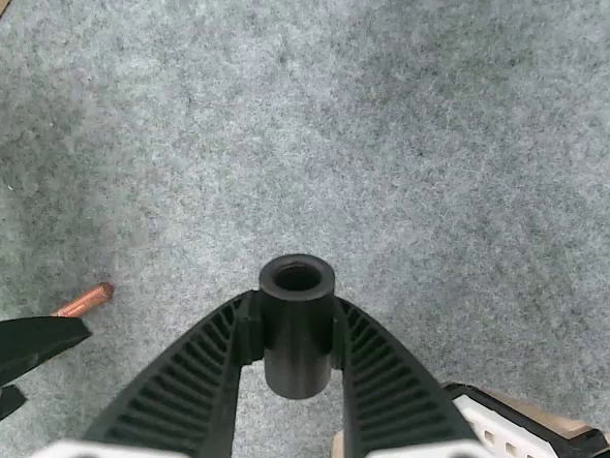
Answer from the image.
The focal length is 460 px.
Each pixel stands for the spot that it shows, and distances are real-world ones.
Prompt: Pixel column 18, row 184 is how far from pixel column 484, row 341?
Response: Roughly 26.5 centimetres

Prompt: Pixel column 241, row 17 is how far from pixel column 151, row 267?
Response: Roughly 13.8 centimetres

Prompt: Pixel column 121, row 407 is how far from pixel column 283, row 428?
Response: Roughly 18.5 centimetres

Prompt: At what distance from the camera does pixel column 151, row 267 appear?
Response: Roughly 25.8 centimetres

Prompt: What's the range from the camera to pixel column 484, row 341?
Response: Roughly 22.8 centimetres

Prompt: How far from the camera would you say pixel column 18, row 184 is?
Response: Roughly 26.8 centimetres

